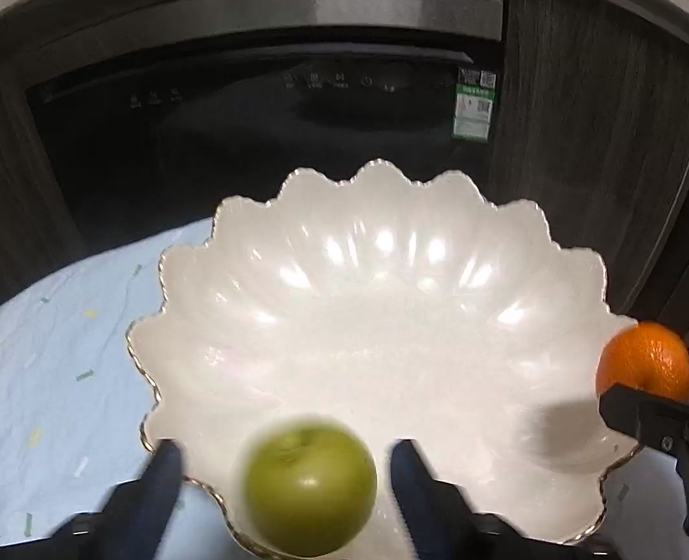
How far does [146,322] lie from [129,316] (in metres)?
0.107

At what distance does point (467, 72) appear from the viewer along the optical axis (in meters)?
0.377

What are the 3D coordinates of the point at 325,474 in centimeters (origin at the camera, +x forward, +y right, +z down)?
(8.9, -0.4, 4.7)

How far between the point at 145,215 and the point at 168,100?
18.6 cm

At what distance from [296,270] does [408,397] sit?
11.9cm

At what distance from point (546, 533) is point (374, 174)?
0.264 meters

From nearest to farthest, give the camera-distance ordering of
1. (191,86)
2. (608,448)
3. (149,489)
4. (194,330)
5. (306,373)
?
(149,489) → (608,448) → (194,330) → (306,373) → (191,86)

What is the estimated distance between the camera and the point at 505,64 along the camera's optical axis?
36.5 centimetres

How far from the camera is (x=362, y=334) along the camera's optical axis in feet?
0.854

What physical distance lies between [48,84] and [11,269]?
0.270m

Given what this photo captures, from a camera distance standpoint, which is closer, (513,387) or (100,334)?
(513,387)

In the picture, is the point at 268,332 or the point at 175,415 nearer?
the point at 175,415

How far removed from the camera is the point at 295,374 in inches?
9.27

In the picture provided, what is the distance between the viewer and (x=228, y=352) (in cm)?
23.0

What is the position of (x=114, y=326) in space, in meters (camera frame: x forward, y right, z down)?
(0.265, -0.174, 0.031)

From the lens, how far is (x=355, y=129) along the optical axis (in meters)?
0.437

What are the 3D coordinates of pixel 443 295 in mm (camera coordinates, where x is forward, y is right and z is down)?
(286, 72, 10)

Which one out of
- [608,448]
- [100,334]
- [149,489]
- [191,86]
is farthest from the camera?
[191,86]

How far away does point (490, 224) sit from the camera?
288mm

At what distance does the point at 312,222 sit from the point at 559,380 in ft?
0.665

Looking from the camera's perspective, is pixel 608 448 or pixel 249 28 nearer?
pixel 608 448

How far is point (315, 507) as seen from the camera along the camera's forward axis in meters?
0.084

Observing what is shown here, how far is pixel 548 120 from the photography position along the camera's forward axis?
1.315ft
